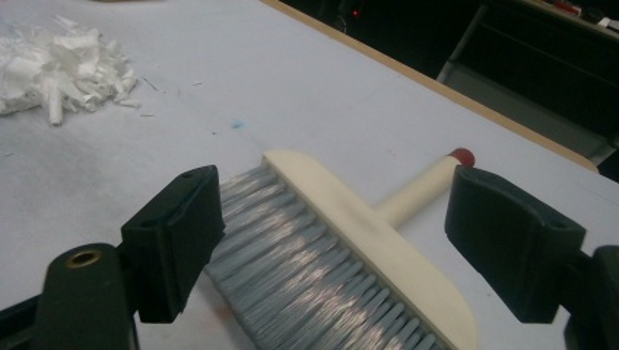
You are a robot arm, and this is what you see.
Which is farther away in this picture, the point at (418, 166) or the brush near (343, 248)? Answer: The point at (418, 166)
